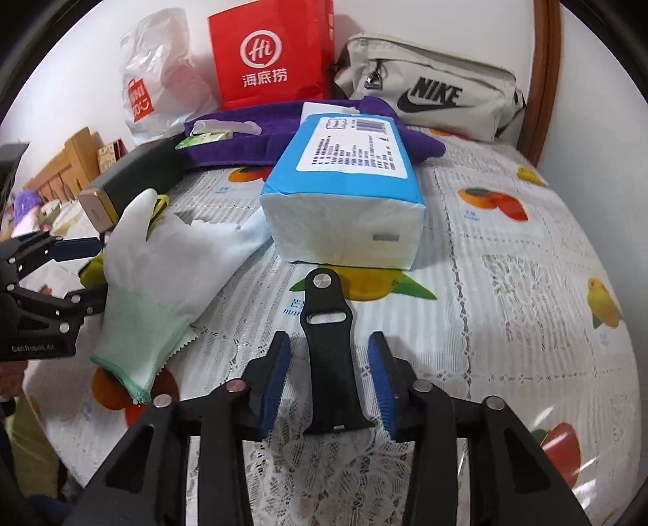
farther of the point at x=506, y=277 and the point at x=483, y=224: the point at x=483, y=224
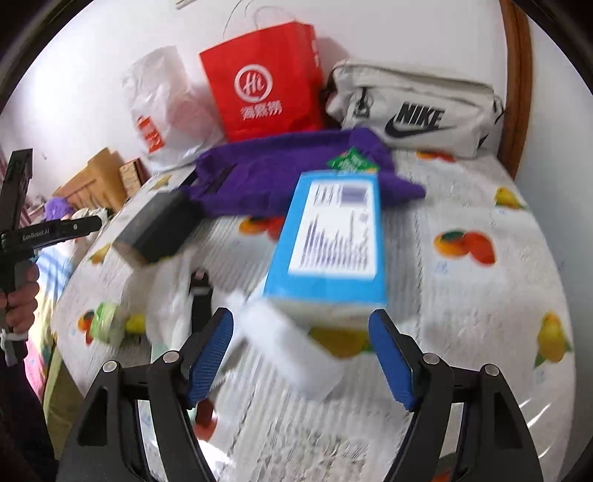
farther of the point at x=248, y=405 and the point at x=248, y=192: the point at x=248, y=192
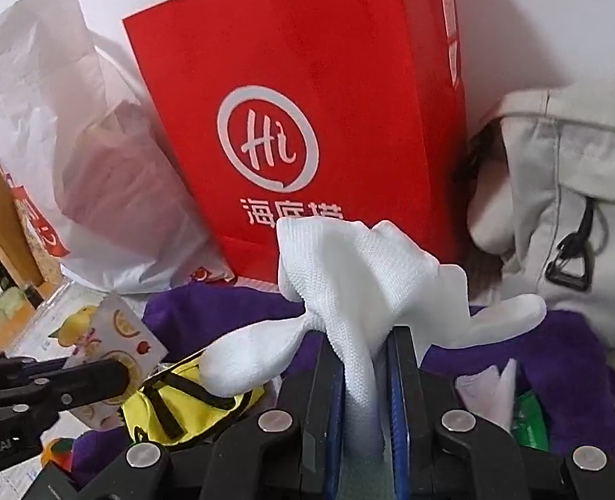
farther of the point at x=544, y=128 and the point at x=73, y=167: the point at x=73, y=167
